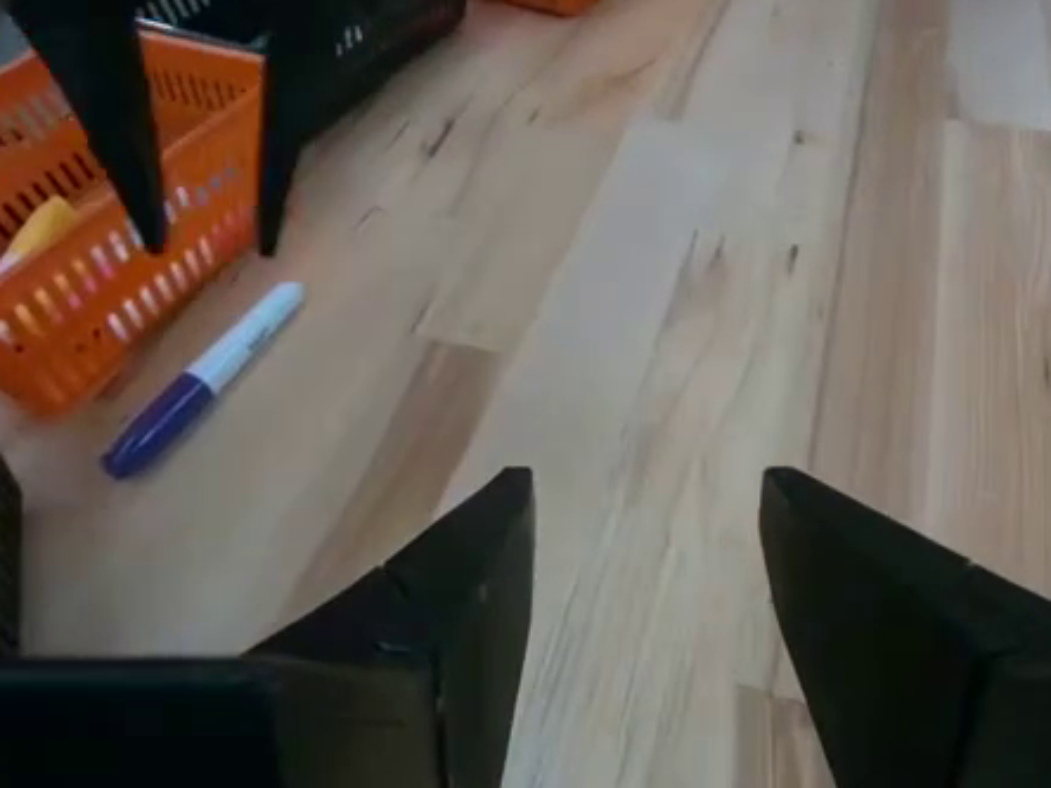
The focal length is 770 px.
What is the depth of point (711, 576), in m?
0.202
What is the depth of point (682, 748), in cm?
17.5
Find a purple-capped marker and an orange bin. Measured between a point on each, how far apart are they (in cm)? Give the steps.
Purple-capped marker: pixel (178, 405), depth ≈ 24.0 cm
Orange bin: pixel (46, 323), depth ≈ 22.9 cm
Difference across the image ≈ 4.3 cm
Depth difference = 24.0 − 22.9 = 1.1 cm
Distance = √(difference across the image² + depth difference²) = √(4.3² + 1.1²) = 4.4 cm
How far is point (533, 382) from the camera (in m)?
0.249
